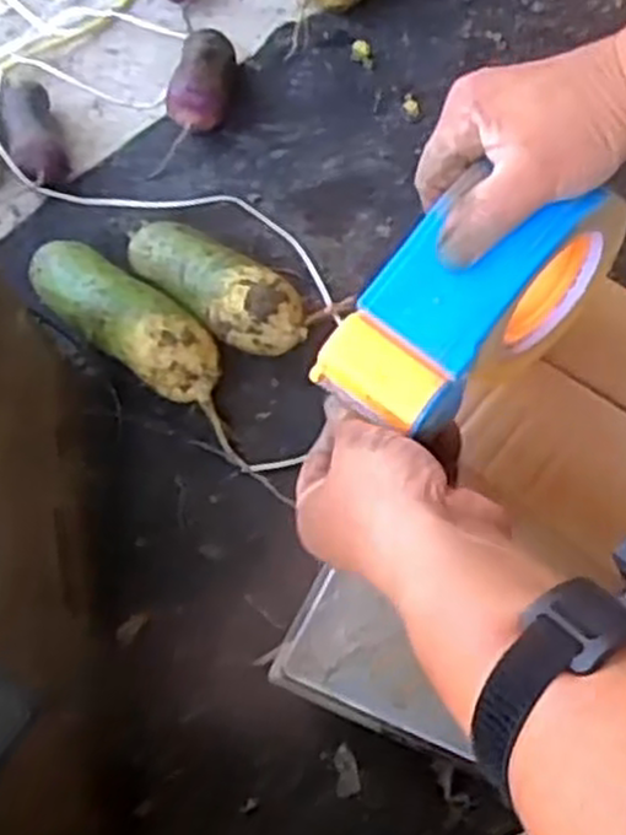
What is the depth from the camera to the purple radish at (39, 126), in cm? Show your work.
Edge pixels: (10, 79), (53, 187)
True size across the line of sight ≈ 12.6 cm
Apparent size = sqrt((53 - 10)^2 + (187 - 79)^2) = 116 px
Focal length ≈ 920 px
Distance from the camera = focal length * true size / apparent size = 920 * 12.6 / 116 = 99.9 cm
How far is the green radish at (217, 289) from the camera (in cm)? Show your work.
Edge pixels: (128, 243), (307, 336)
True size across the line of sight ≈ 19.2 cm
Apparent size = sqrt((307 - 128)^2 + (336 - 243)^2) = 202 px
Distance from the camera = focal length * true size / apparent size = 920 * 19.2 / 202 = 87.4 cm
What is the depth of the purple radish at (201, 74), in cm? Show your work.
Edge pixels: (222, 33), (186, 130)
True size across the line of sight ≈ 11.7 cm
Apparent size = sqrt((222 - 186)^2 + (130 - 33)^2) = 103 px
Distance from the camera = focal length * true size / apparent size = 920 * 11.7 / 103 = 104.5 cm
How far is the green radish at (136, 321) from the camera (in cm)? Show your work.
Edge pixels: (36, 249), (216, 385)
True size across the line of sight ≈ 20.9 cm
Apparent size = sqrt((216 - 36)^2 + (385 - 249)^2) = 226 px
Distance from the camera = focal length * true size / apparent size = 920 * 20.9 / 226 = 85.1 cm
